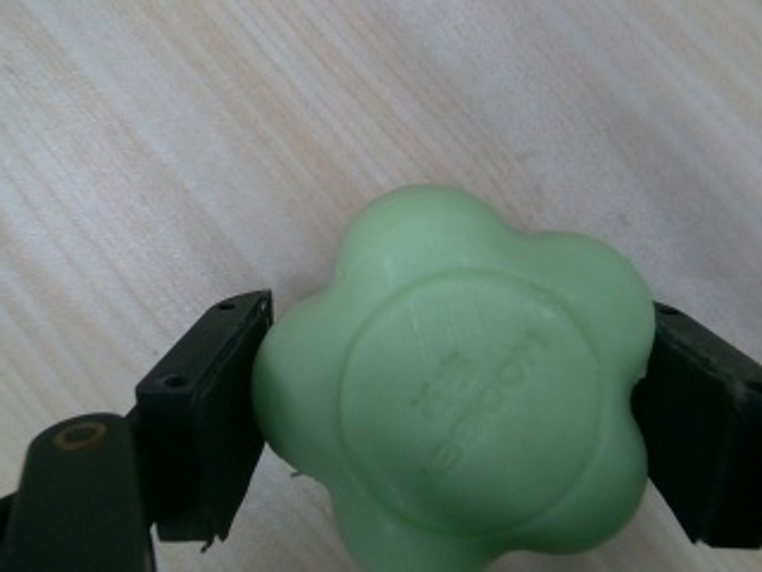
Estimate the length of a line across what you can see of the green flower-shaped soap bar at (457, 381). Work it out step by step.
Actual size ≈ 5.4 cm
Edge pixels: (255, 369), (628, 392)
Size in the image = √((628 - 255)² + (392 - 369)²) = 374 px
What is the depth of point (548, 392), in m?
0.068
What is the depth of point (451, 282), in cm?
6.8
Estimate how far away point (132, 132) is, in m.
0.110
